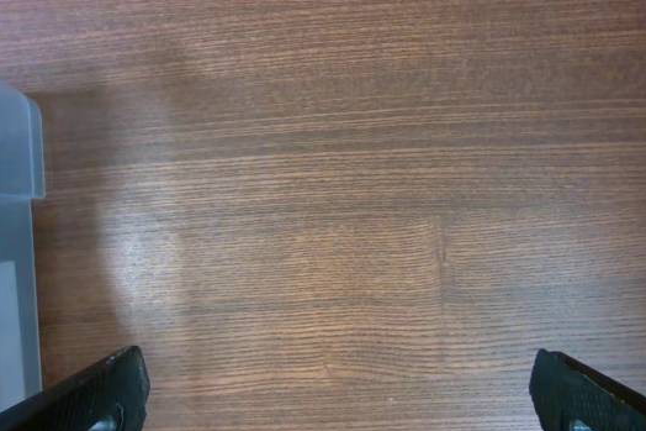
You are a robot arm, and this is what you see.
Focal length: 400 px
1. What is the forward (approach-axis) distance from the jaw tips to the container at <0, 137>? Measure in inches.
about 6.1 inches
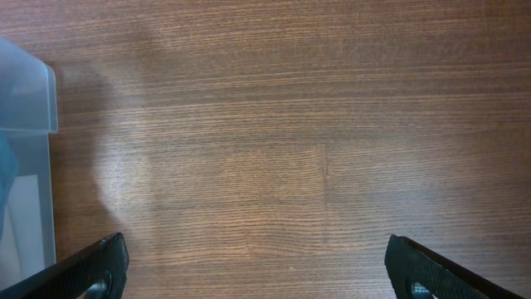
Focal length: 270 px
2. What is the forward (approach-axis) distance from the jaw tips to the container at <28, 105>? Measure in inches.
about 5.9 inches
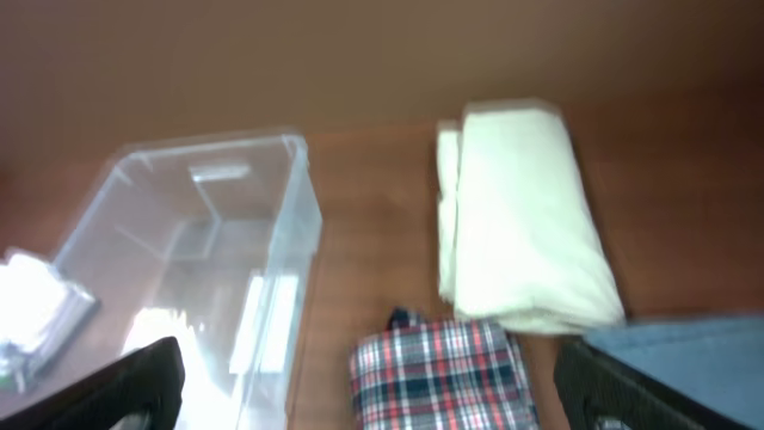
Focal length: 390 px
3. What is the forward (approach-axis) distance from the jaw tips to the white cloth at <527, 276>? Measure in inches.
about 10.9 inches
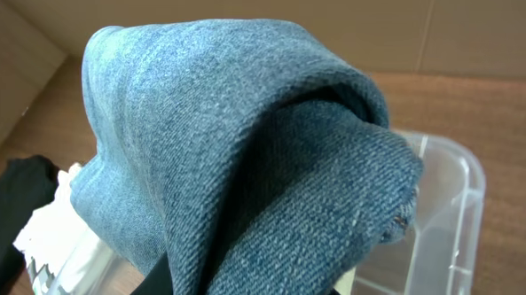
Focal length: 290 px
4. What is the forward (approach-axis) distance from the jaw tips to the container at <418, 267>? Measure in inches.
about 4.5 inches
